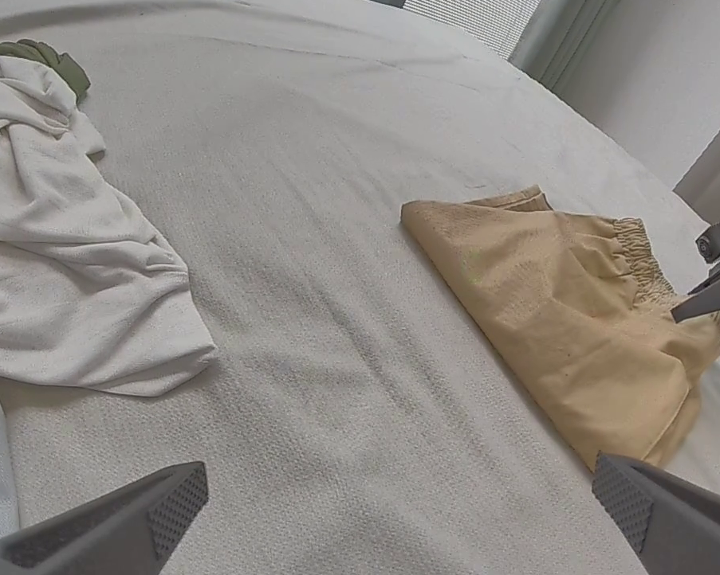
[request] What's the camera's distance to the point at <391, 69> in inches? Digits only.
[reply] 23.8
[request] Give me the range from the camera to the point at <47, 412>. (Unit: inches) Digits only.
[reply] 5.9
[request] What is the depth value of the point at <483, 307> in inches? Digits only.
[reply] 10.9
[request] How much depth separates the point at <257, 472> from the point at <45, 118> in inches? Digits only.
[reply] 1.9
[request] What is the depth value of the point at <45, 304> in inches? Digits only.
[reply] 6.4
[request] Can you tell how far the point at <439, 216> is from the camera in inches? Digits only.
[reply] 12.3
